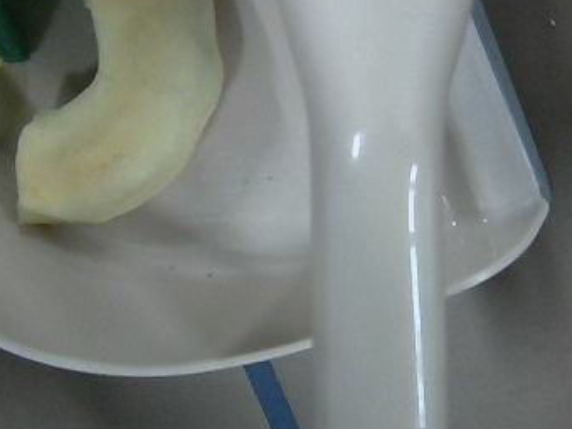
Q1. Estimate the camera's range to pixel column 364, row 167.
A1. 13.1 cm

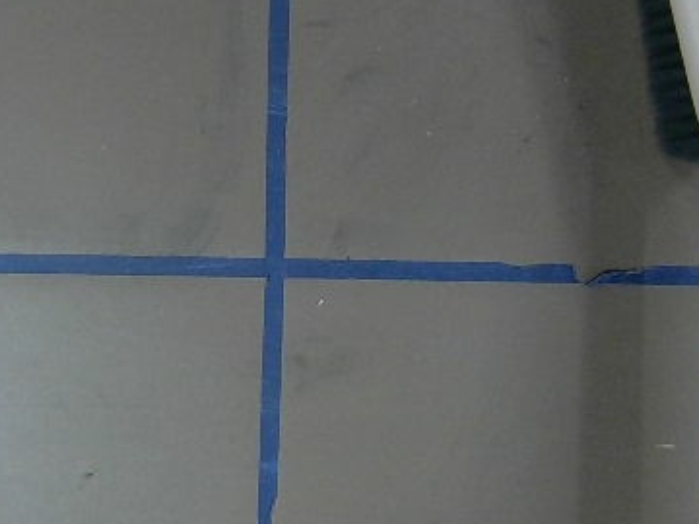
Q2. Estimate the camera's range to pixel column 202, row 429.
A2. 45.4 cm

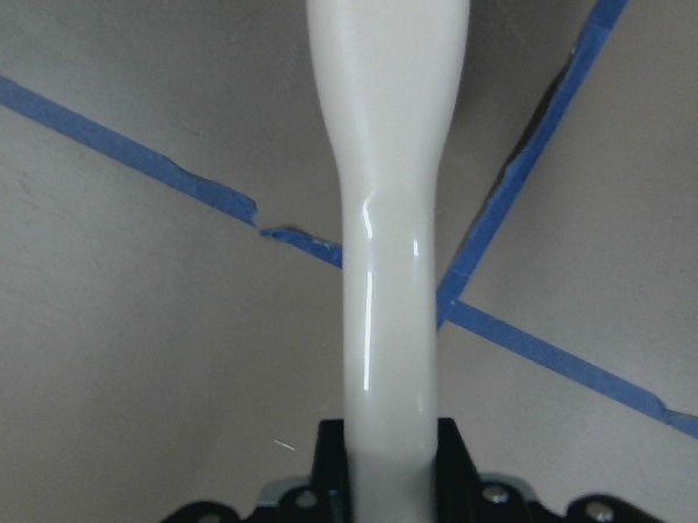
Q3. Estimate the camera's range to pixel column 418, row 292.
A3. 13.2 cm

